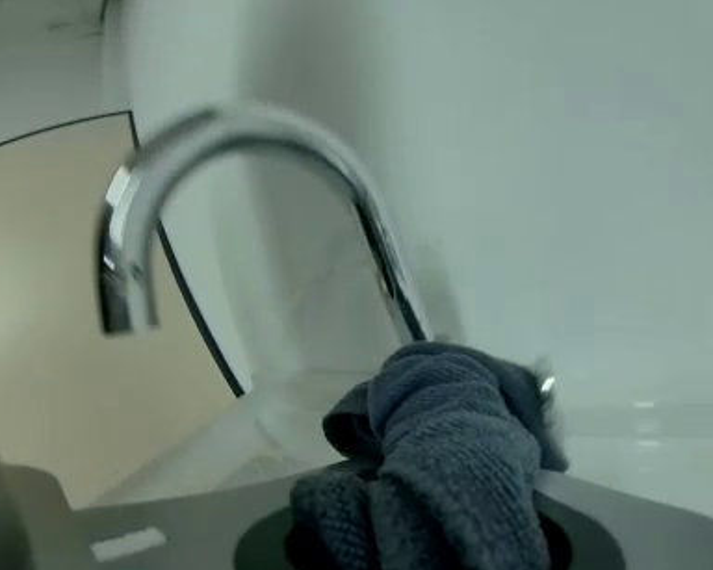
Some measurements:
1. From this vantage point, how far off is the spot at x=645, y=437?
11.0 cm
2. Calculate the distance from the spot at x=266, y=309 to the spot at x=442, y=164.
38.9 cm
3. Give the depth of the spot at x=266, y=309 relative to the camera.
49.1 cm
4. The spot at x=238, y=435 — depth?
43.6 cm
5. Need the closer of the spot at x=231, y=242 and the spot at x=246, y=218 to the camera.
the spot at x=246, y=218
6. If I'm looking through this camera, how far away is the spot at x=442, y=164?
19.4 cm
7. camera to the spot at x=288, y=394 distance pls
48.1 cm
